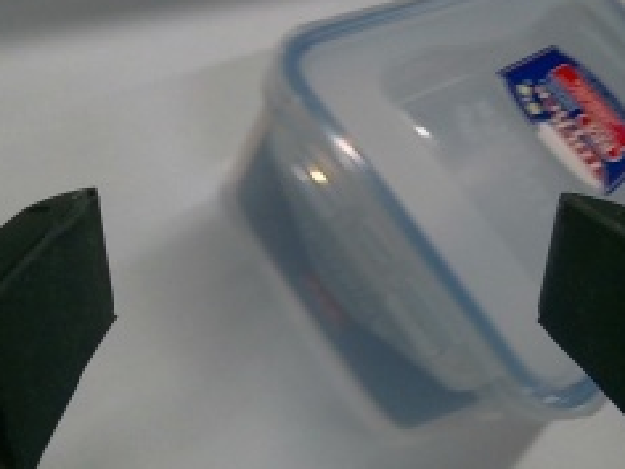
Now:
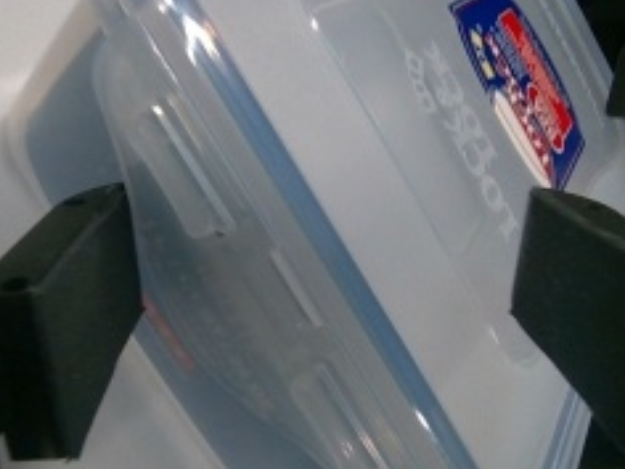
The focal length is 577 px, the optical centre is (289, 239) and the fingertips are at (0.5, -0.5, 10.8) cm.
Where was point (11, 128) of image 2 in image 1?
[227, 191]
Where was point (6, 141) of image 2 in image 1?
[224, 200]
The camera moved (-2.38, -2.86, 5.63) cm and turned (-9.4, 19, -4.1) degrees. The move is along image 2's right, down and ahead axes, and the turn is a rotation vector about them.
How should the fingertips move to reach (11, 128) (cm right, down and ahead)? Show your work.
Same point in image 1: (227, 191)
Lens distortion: small
Corrected for the turn = (227, 191) rotated by (9.4, -19, 4.1) degrees = (21, 70)
Disparity in y = 70 − 128 = -58 px
Pixels from centre = 70 − 239 = -169 px
Depth = (focal length × move down − pixels from centre × move ahead) / disparity = (577 × (-2.86) − (-169) × 5.63) / (-58) = (-1650.22 − (-951.47)) / (-58) = -698.75 / (-58) = 12.0 cm
Right of the camera = (x − centre x) × depth / focal length = (11 − 289) × 12.0 / 577 = -5.8 cm
Down from the camera = (y − centre y) × depth / focal length = (128 − 239) × 12.0 / 577 = -2.3 cm
Offset = (right, down, depth) − fingertips = (-5.8, -2.3, 12.0) − (0.5, -0.5, 10.8) = (-6.3, -1.8, 1.2) cm
Would the fingertips close on that exact spot? no
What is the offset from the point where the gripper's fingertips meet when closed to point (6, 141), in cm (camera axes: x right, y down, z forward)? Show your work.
Same point in image 1: (224, 200)
Lens distortion: small
Corrected for the turn = (224, 200) rotated by (9.4, -19, 4.1) degrees = (17, 80)
Disparity in y = 80 − 141 = -61 px
Pixels from centre = 80 − 239 = -159 px
Depth = (focal length × move down − pixels from centre × move ahead) / disparity = (577 × (-2.86) − (-159) × 5.63) / (-61) = (-1650.22 − (-895.17)) / (-61) = -755.05 / (-61) = 12.4 cm
Right of the camera = (x − centre x) × depth / focal length = (6 − 289) × 12.4 / 577 = -6.1 cm
Down from the camera = (y − centre y) × depth / focal length = (141 − 239) × 12.4 / 577 = -2.1 cm
Offset = (right, down, depth) − fingertips = (-6.1, -2.1, 12.4) − (0.5, -0.5, 10.8) = (-6.6, -1.6, 1.6) cm
Would the fingertips close on that exact spot? no
